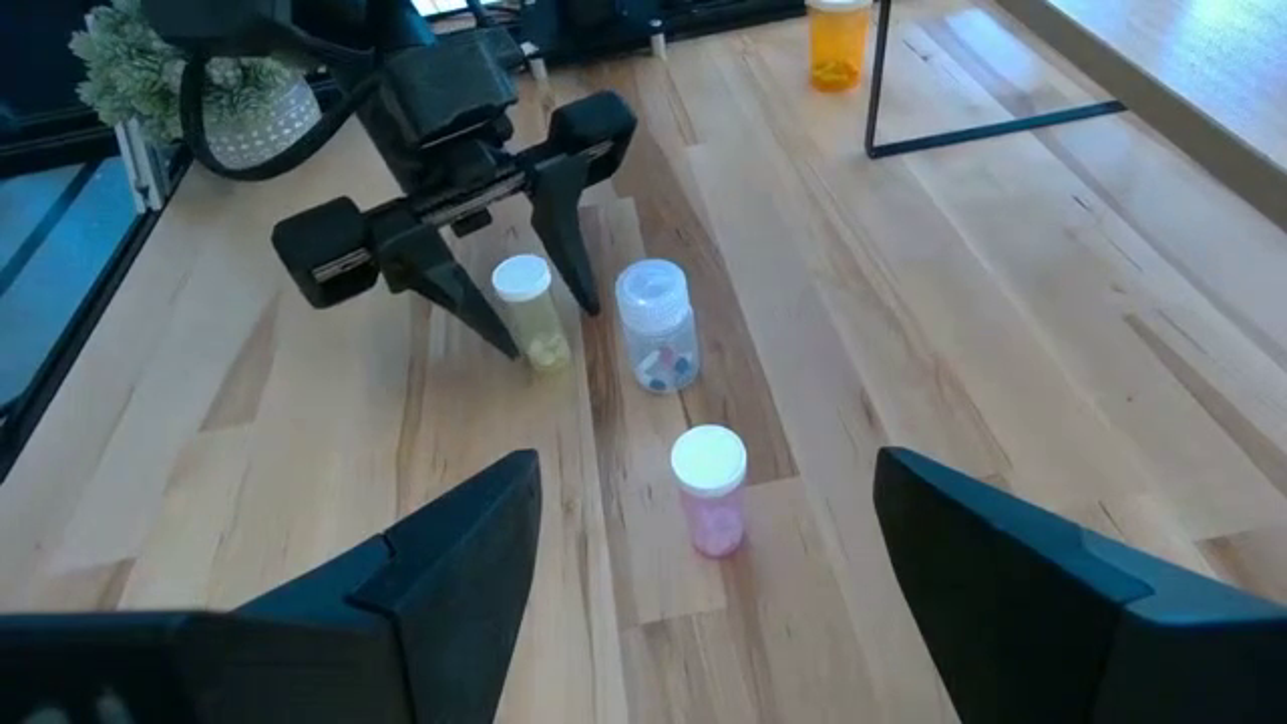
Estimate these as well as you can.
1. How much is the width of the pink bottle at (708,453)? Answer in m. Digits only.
0.020
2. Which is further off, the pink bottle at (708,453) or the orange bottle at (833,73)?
orange bottle
